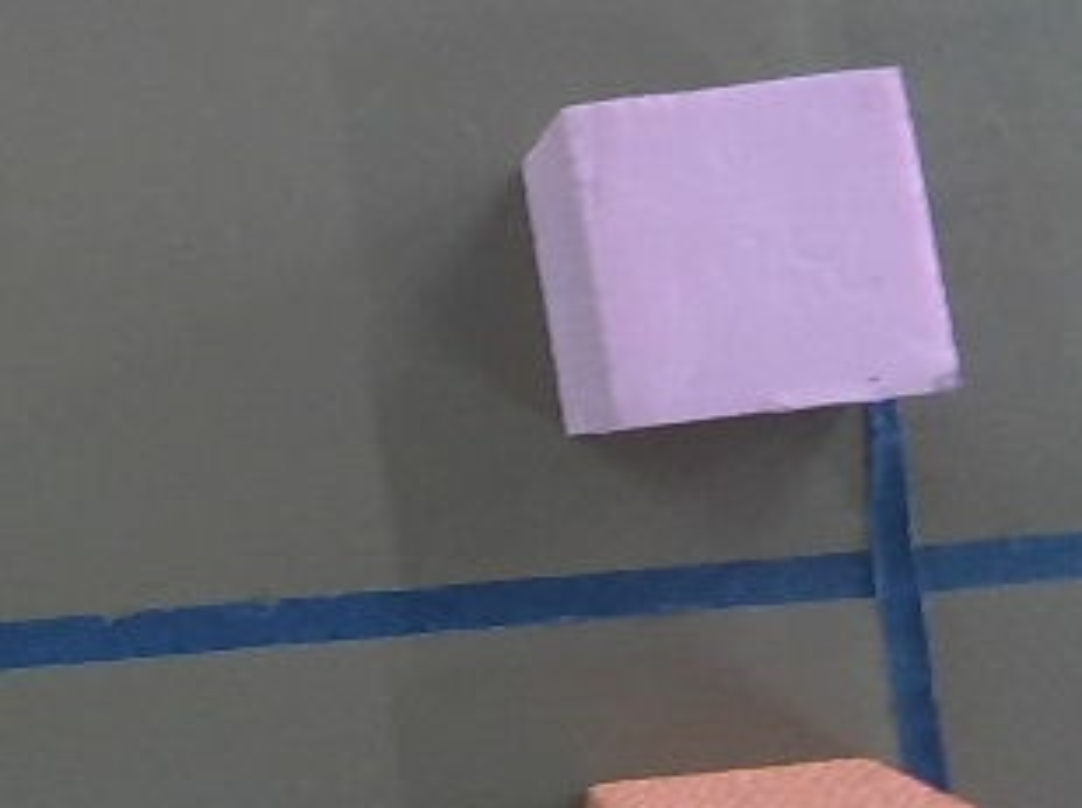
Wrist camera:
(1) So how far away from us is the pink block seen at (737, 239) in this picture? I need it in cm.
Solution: 29.5
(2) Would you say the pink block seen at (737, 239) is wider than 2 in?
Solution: Yes
